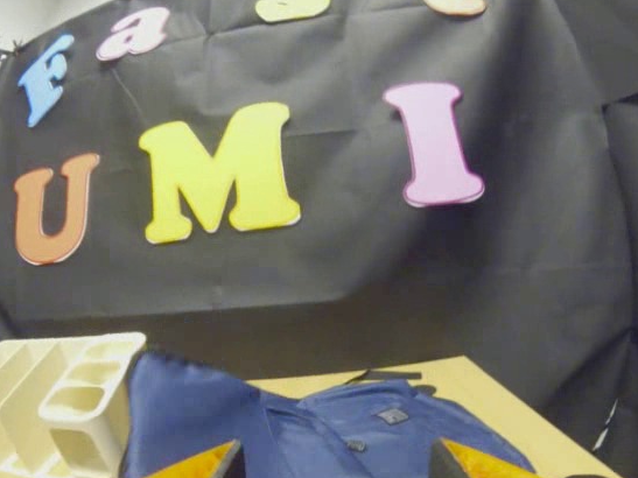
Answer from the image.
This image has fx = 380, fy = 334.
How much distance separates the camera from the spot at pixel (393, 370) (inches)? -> About 29.9 inches.
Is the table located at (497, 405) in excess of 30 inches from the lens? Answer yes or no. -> No.
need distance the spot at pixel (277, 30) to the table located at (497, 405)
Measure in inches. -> About 41.9 inches.
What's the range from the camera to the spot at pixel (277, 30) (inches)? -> About 33.9 inches.
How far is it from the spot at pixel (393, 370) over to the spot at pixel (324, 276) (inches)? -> About 10.7 inches.
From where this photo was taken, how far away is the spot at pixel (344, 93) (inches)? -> About 31.6 inches.
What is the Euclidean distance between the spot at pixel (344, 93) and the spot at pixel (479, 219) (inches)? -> About 16.6 inches.
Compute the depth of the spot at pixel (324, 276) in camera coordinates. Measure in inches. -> About 29.8 inches.
